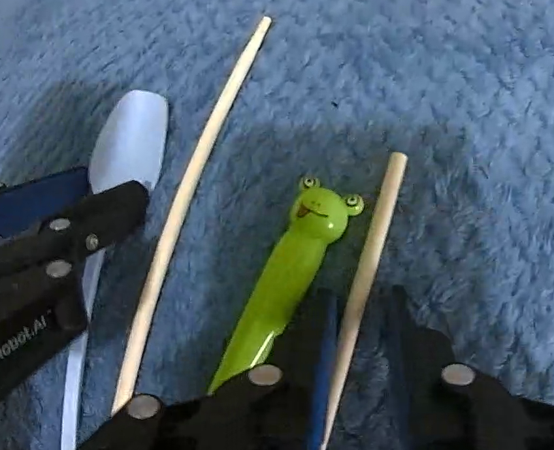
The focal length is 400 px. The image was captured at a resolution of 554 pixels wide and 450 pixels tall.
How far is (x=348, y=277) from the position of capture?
0.424 ft

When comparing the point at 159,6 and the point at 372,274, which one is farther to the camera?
the point at 159,6

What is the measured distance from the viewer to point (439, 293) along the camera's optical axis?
0.119m

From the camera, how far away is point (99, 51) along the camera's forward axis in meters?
0.212

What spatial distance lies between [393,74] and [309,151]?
0.160 ft

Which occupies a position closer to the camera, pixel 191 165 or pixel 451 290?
pixel 451 290

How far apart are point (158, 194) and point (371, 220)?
86mm

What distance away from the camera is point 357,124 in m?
0.147

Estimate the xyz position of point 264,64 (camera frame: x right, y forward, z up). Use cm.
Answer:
(-0.8, 17.0, 7.1)

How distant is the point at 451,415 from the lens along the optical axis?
0.212ft

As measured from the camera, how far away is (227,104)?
0.162m

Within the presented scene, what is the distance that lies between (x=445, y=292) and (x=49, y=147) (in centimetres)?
20.5

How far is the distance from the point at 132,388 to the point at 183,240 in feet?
0.198

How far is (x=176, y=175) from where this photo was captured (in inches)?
6.35

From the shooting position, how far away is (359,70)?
15.6 cm

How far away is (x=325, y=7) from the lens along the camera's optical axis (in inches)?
6.92

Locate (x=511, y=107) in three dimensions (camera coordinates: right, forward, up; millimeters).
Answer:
(89, 132, 45)

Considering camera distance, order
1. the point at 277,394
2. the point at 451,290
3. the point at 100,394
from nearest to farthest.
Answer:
1. the point at 277,394
2. the point at 451,290
3. the point at 100,394

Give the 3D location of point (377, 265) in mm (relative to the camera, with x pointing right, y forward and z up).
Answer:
(32, 127, -13)

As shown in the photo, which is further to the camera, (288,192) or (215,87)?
(215,87)

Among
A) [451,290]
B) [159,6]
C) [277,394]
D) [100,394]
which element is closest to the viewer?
[277,394]

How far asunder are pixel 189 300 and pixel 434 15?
162mm

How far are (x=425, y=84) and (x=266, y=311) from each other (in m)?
0.106
